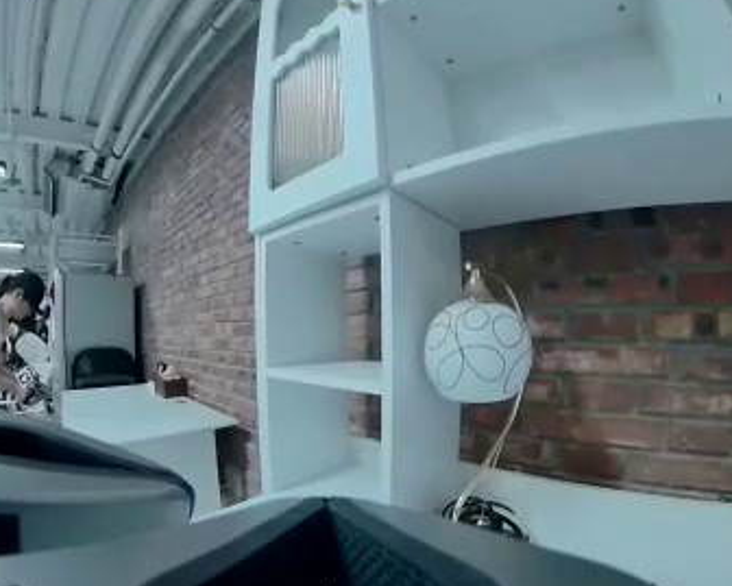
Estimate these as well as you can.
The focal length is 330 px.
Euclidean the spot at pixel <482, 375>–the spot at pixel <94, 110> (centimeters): 332
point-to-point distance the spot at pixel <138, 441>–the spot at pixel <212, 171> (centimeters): 122
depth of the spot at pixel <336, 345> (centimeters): 70
